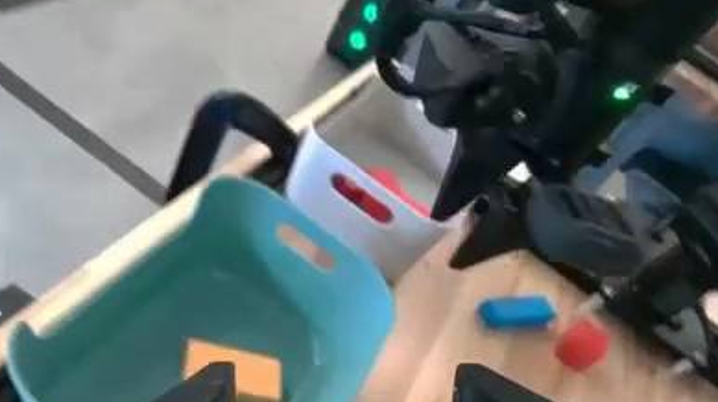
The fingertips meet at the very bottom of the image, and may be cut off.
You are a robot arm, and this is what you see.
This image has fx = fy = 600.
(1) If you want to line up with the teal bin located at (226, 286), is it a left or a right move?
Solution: left
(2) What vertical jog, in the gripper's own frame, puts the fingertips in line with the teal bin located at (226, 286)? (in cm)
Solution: down: 8.7 centimeters
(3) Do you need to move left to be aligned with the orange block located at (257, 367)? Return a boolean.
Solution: true
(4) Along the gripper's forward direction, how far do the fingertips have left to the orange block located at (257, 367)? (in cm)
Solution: 24.0 centimeters
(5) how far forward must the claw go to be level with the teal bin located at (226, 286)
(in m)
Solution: 0.301 meters
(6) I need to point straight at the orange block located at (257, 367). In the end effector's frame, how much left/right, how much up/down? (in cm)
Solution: left: 3.8 centimeters, down: 11.9 centimeters
